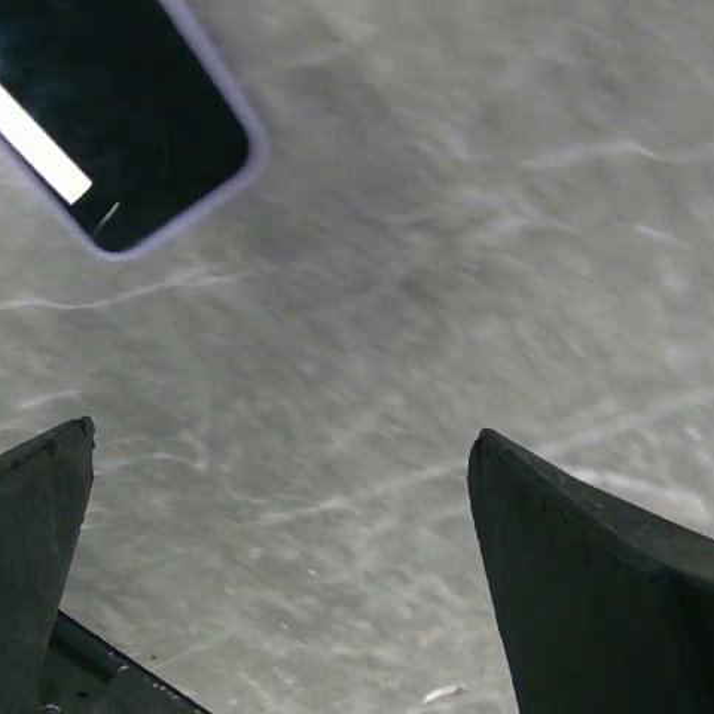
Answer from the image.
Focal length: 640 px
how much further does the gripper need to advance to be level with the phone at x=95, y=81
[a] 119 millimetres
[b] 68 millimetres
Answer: [a]
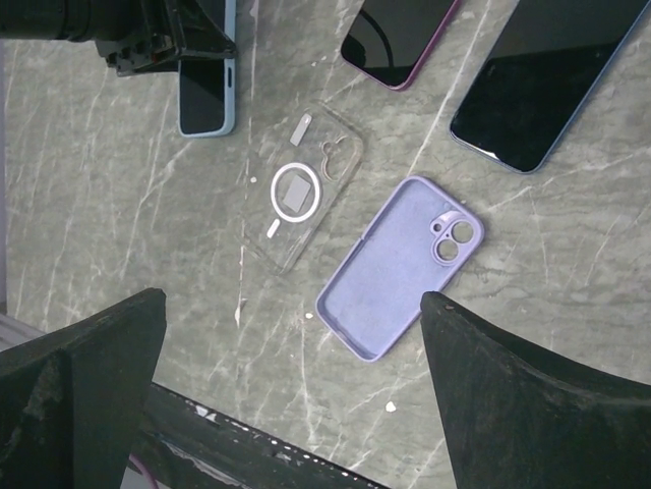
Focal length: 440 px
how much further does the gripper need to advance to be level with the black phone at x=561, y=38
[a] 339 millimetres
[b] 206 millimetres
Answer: [b]
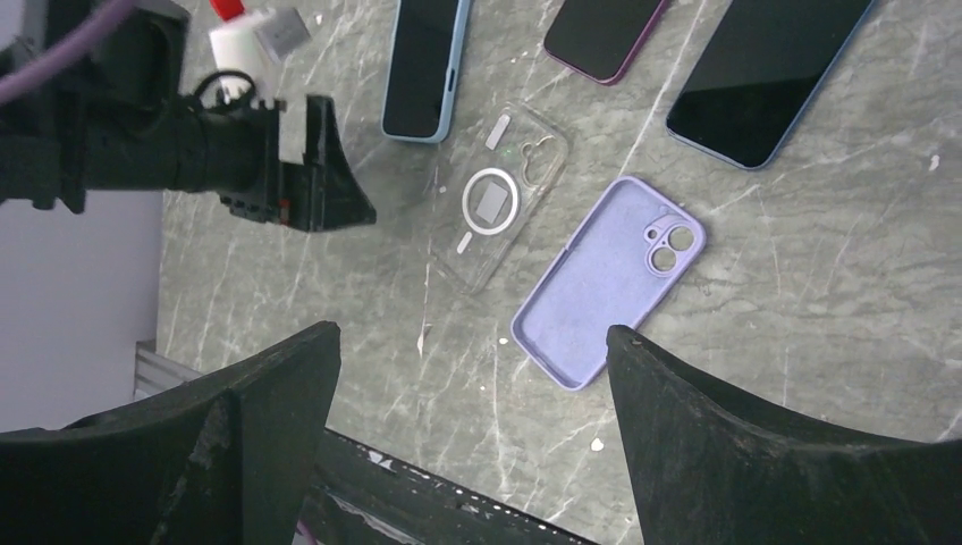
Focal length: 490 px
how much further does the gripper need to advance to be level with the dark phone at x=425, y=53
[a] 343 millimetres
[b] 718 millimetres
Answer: [a]
